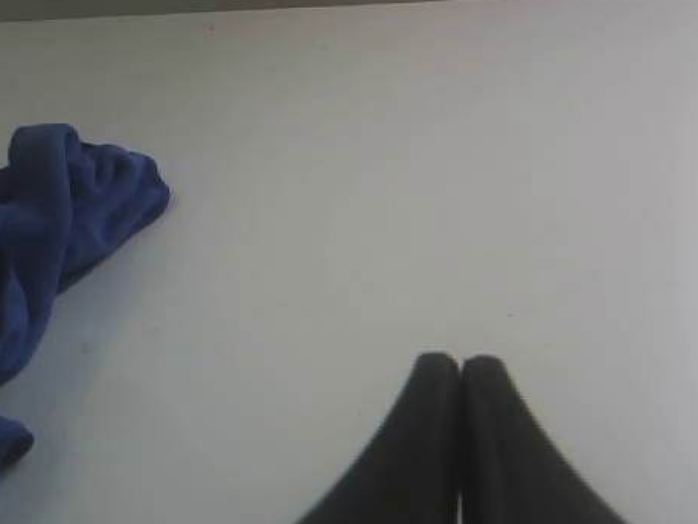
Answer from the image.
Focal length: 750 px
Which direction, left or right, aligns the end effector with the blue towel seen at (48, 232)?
Left.
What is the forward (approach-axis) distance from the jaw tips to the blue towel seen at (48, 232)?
25.3 cm.
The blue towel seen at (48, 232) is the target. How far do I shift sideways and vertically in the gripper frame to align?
20.1 cm to the left, then 7.0 cm down.
